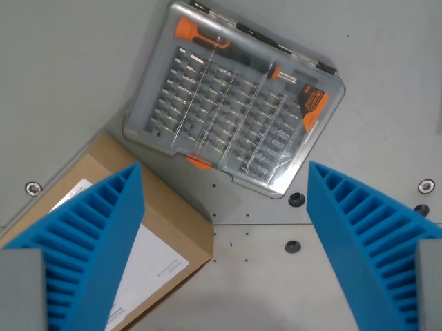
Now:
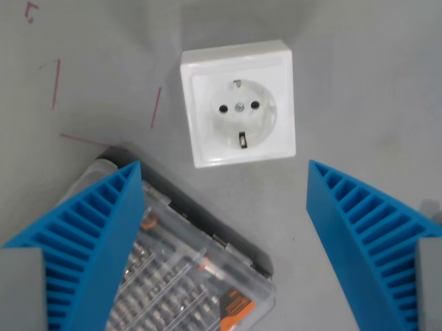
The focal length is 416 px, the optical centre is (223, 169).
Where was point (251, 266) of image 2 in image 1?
[317, 66]
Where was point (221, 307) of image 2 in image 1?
[300, 106]
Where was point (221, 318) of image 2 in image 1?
[302, 115]
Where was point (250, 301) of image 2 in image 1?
[323, 92]
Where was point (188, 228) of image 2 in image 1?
[256, 43]
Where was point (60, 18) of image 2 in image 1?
out of view
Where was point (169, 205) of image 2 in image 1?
[236, 26]
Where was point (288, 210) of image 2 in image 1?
[336, 8]
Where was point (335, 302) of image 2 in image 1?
[400, 88]
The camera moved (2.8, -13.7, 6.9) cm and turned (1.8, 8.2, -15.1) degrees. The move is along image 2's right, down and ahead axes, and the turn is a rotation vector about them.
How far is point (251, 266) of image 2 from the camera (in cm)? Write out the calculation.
Same point in image 1: (317, 66)
Lens distortion: small
With the camera's turn undone = (317, 66) rotated by (-1.8, -8.2, 15.1) degrees = (277, 101)
Parallax in y = 101 - 266 = -165 px
Pixels from centre = 101 - 169 = -68 px
Depth = (focal length * move down - pixels from centre * move ahead) / parallax = (416 * (-13.7) - (-68) * 6.9) / (-165) = (-5699.2 - (-469.2)) / (-165) = -5230 / (-165) = 31.7 cm
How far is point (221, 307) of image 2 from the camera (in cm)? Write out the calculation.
Same point in image 1: (300, 106)
Lens distortion: small
With the camera's turn undone = (300, 106) rotated by (-1.8, -8.2, 15.1) degrees = (252, 134)
Parallax in y = 134 - 307 = -173 px
Pixels from centre = 134 - 169 = -35 px
Depth = (focal length * move down - pixels from centre * move ahead) / parallax = (416 * (-13.7) - (-35) * 6.9) / (-173) = (-5699.2 - (-241.5)) / (-173) = -5457.7 / (-173) = 31.5 cm
